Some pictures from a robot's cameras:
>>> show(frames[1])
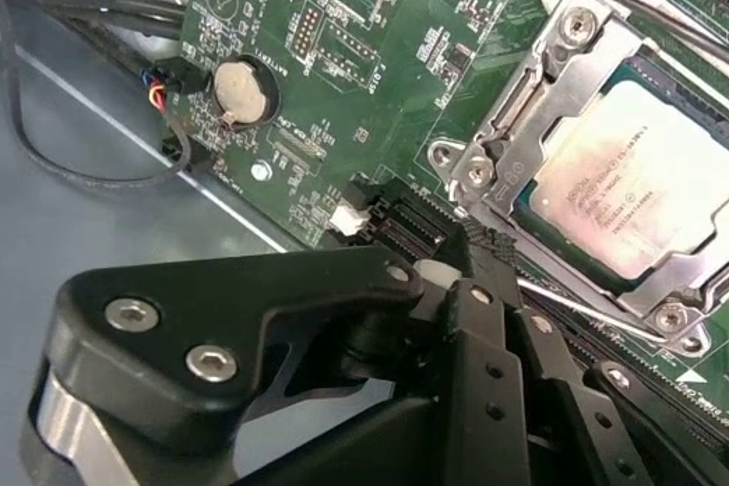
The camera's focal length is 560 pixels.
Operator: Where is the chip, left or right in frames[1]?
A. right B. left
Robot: A. right
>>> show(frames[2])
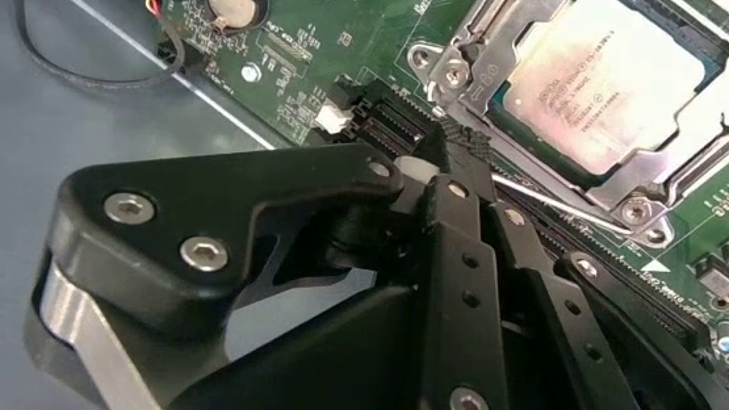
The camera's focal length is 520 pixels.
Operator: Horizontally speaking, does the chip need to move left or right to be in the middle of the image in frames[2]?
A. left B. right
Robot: A. left
